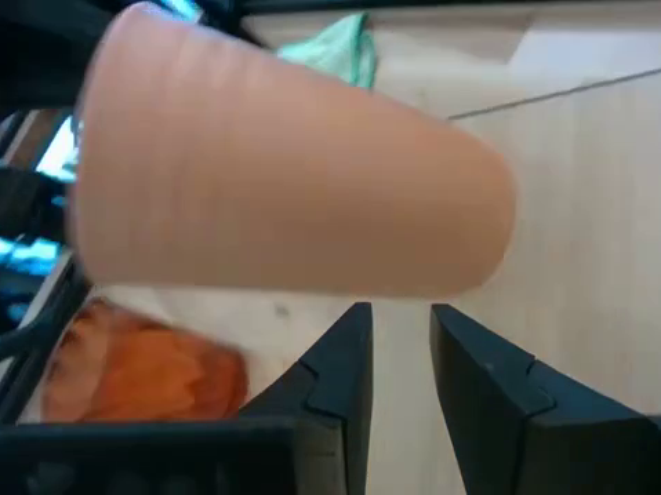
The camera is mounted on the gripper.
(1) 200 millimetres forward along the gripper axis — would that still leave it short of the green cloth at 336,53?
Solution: yes
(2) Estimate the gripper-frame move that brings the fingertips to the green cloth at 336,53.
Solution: left 4.3 centimetres, then up 7.8 centimetres, then forward 35.8 centimetres
